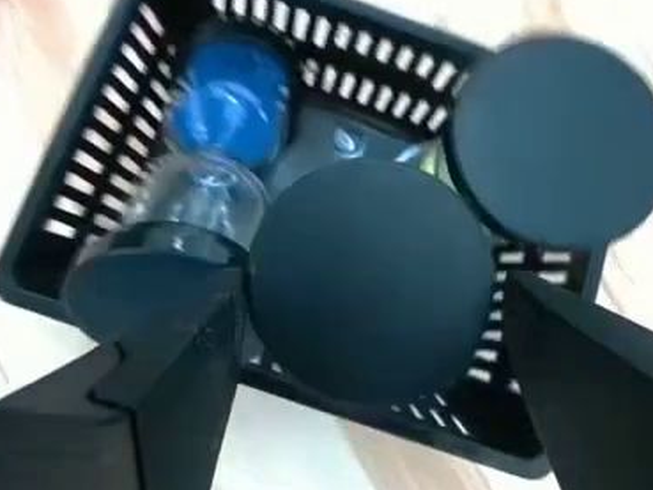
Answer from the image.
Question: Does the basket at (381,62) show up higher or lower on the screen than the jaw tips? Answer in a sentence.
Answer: The basket at (381,62) is higher in the camera image.

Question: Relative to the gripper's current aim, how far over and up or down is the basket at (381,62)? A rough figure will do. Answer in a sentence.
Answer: To aim the arm at the basket at (381,62), jog it 9 mm to the right and 30 mm up.

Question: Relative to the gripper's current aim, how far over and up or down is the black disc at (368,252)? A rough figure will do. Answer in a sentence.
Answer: To aim the arm at the black disc at (368,252), jog it 2 mm to the left and 8 mm up.

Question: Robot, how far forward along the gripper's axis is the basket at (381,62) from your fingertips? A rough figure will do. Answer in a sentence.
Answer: The remaining forward travel before the fingers are even with the basket at (381,62) is 93 mm.

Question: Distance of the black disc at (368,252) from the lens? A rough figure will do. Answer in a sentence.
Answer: The estimated depth of the black disc at (368,252) from the camera is 107 mm.

